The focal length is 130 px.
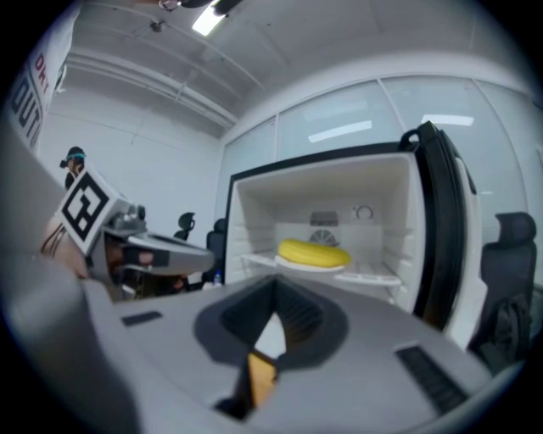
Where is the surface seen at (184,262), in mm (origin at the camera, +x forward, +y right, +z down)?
(109, -90, 49)

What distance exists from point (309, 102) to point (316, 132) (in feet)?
1.476

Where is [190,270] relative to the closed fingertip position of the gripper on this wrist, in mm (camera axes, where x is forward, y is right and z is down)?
(7, -81, 7)

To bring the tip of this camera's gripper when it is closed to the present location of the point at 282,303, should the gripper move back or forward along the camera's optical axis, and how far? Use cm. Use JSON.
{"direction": "back", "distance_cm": 1.9}

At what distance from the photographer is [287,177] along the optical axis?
0.824ft

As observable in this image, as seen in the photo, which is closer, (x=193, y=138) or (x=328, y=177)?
(x=328, y=177)

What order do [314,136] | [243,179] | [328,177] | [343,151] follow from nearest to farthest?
[343,151], [328,177], [243,179], [314,136]

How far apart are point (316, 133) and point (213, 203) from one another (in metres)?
1.598

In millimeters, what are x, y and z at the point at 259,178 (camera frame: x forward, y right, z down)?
(272, -32, -78)

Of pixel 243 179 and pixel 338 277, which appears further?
pixel 243 179

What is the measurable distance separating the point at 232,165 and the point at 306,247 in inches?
66.12

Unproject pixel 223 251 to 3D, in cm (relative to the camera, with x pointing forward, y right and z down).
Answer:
(30.7, -12.9, 9.6)

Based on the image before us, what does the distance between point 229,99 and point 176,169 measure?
65.74 inches

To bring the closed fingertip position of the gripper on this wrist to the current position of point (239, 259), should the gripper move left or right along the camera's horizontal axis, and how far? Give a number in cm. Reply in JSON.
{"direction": "left", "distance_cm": 8.3}

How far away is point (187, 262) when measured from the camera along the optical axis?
112mm

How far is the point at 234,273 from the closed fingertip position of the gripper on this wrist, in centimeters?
24.1

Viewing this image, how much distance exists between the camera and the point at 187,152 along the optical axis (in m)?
1.576

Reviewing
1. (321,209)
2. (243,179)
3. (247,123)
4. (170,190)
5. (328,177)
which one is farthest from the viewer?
(247,123)

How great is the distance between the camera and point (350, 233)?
325mm

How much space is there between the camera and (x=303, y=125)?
102.3cm

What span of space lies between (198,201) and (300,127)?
5.115 feet

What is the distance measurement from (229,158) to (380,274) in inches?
78.06

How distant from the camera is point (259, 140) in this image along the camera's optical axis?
1.376 metres

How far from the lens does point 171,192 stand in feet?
4.533

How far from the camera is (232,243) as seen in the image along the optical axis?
30.5 cm

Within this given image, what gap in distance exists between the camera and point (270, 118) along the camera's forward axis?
51.61 inches

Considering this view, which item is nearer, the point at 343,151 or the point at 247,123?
the point at 343,151
